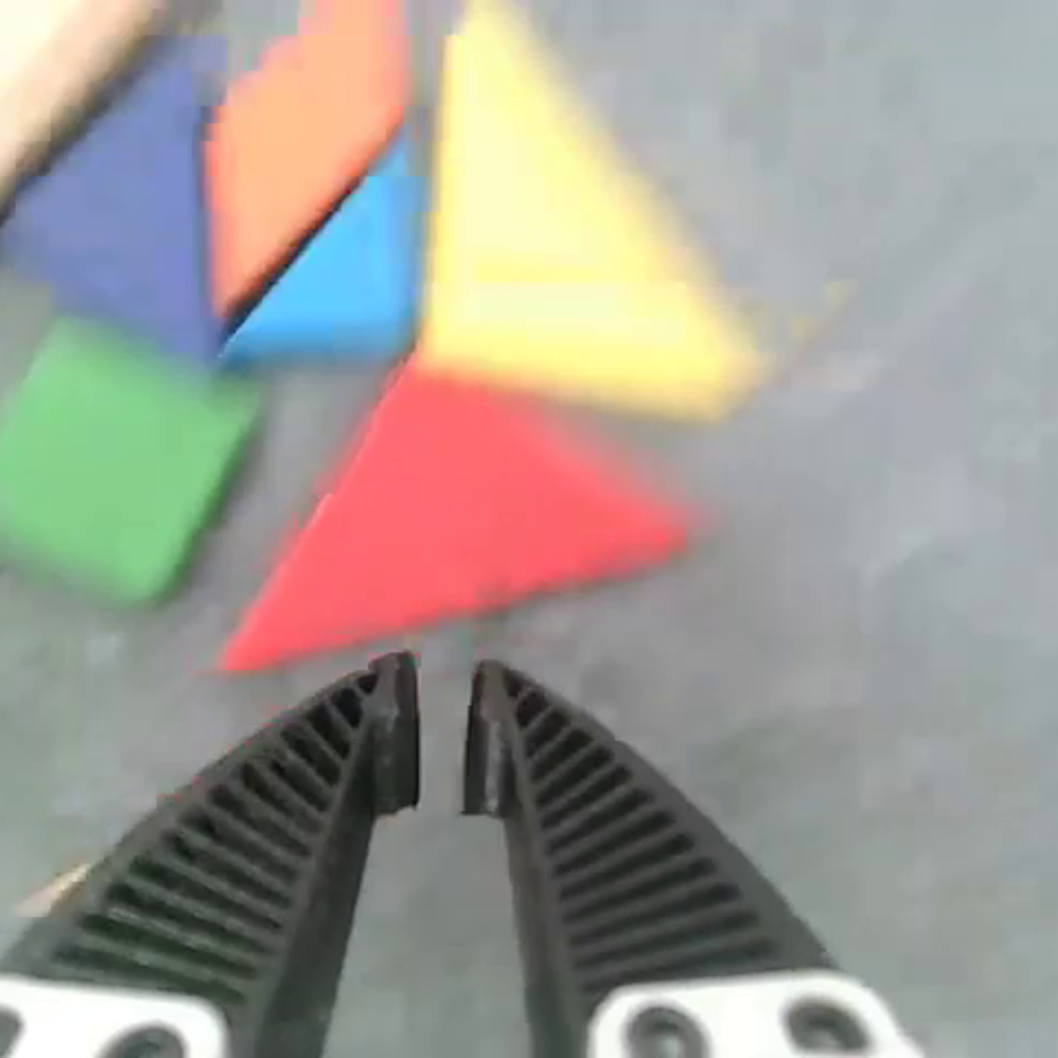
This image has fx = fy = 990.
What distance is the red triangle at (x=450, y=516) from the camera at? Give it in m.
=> 0.178m.
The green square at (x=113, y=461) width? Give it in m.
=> 0.037m.
